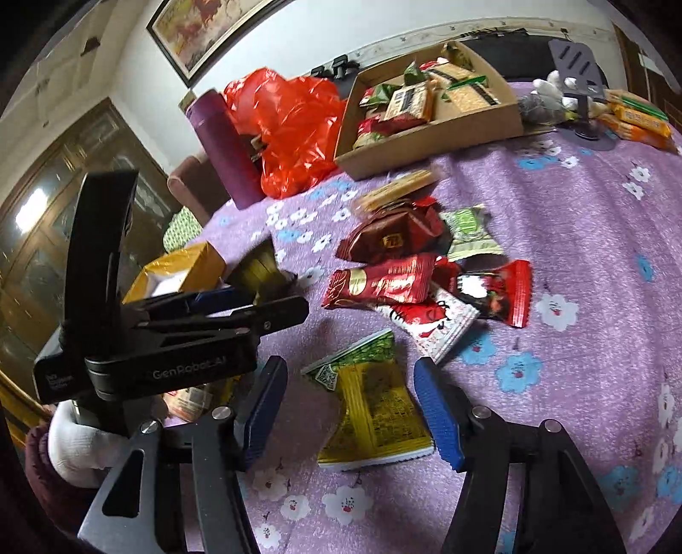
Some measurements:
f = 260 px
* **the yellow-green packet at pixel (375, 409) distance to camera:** 112 mm
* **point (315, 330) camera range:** 177 mm
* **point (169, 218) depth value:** 2606 mm
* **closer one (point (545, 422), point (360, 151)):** Point (545, 422)
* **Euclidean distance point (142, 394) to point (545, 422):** 153 mm
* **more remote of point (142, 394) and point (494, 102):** Point (494, 102)
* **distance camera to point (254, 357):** 112 mm
